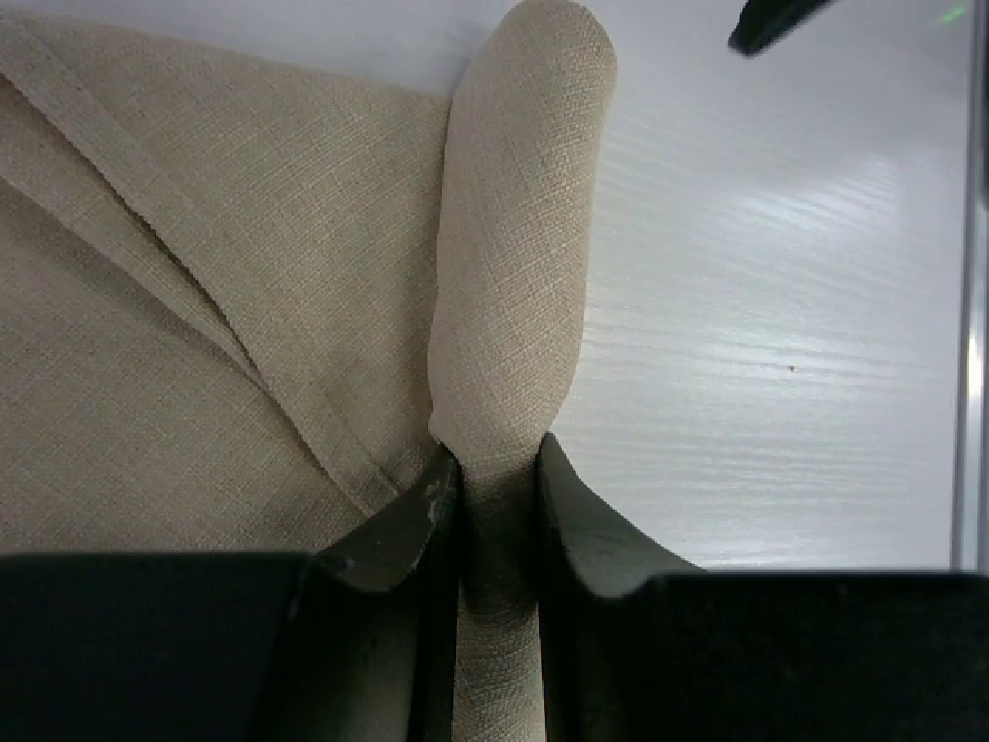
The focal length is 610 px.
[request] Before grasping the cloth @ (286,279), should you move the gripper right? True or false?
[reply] false
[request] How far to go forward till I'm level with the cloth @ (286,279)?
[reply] Projected onto the approach axis, the distance from the fingertips to the cloth @ (286,279) comes to 1.0 inches.
